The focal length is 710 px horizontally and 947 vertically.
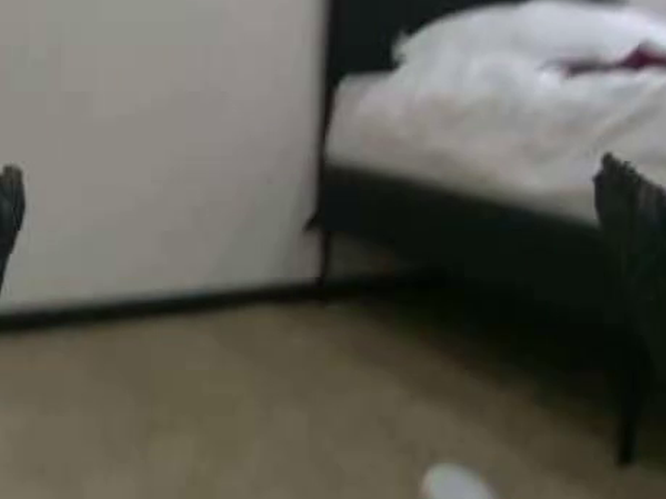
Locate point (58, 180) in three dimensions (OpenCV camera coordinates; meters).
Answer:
(-0.651, -0.122, 1.610)

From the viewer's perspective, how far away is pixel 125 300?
5.733ft

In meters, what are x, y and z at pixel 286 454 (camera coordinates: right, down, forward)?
(-0.083, 0.269, 1.244)

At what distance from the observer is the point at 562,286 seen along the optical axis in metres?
1.45

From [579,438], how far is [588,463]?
0.331 ft

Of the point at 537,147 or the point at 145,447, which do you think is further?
the point at 537,147

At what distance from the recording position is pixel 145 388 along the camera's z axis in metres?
1.42

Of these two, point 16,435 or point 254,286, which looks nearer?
point 16,435

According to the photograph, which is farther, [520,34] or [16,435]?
[520,34]

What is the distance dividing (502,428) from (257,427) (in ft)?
1.60

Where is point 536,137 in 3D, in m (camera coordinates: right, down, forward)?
(0.407, -0.172, 1.460)

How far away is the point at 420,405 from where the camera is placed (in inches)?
59.17

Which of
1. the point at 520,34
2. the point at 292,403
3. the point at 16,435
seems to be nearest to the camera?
the point at 16,435

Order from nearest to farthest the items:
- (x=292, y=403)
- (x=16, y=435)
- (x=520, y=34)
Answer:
1. (x=16, y=435)
2. (x=292, y=403)
3. (x=520, y=34)

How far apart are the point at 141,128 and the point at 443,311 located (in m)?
1.00

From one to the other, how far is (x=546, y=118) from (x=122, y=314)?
1057 millimetres

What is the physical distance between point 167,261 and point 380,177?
0.58m

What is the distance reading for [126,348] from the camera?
1596mm

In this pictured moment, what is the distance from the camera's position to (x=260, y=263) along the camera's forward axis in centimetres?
198.6

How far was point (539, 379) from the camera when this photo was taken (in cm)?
171.8

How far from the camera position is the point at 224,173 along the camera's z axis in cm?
188.6

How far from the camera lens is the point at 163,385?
144.0 centimetres

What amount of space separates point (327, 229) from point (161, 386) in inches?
29.98
